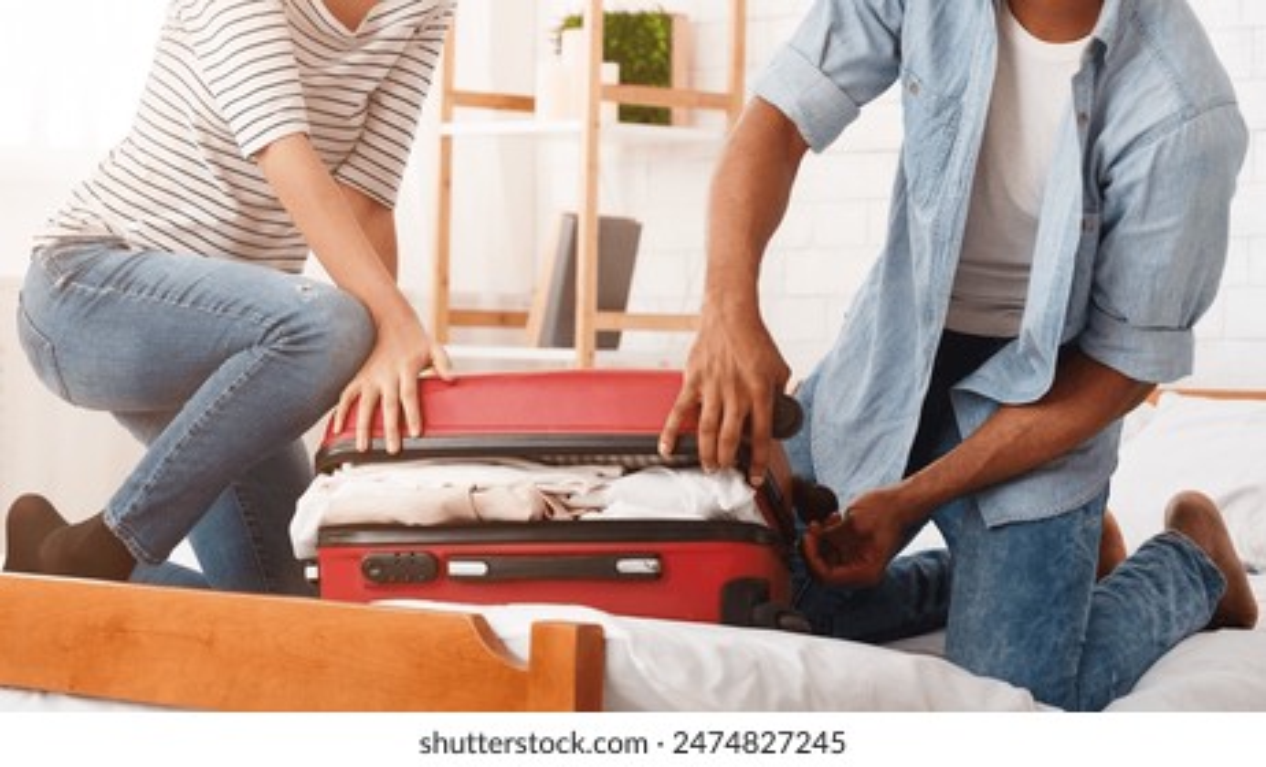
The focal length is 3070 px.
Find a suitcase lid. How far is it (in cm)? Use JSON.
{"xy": [541, 420], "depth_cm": 390.0}
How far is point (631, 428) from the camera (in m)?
3.875
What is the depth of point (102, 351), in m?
4.351
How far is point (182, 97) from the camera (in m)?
4.489
